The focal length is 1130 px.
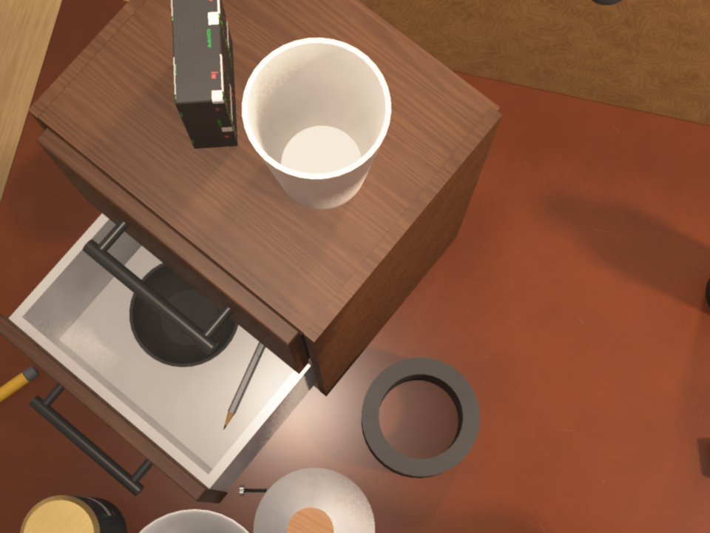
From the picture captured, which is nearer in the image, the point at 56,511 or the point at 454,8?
the point at 56,511

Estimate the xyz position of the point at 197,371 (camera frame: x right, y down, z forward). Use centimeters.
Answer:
(-14.9, 9.8, 106.0)

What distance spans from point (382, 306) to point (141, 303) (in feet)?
0.802

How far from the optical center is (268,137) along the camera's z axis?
0.712 meters

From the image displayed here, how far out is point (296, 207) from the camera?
752 millimetres

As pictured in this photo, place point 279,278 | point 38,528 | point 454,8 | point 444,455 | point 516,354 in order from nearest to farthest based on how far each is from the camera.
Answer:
point 279,278, point 38,528, point 444,455, point 516,354, point 454,8

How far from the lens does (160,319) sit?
1.066m

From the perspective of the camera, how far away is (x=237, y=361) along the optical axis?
1063mm

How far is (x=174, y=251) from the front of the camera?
75.7cm

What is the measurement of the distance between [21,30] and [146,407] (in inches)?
48.14

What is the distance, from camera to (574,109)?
1.130 metres

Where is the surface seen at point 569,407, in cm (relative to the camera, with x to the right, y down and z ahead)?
(20.3, 13.3, 106.5)

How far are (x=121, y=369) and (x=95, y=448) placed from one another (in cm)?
11.1

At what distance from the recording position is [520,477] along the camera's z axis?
1051mm

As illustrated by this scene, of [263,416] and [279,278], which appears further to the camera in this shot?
[263,416]

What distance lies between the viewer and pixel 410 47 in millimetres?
777

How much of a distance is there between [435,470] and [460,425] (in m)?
0.052
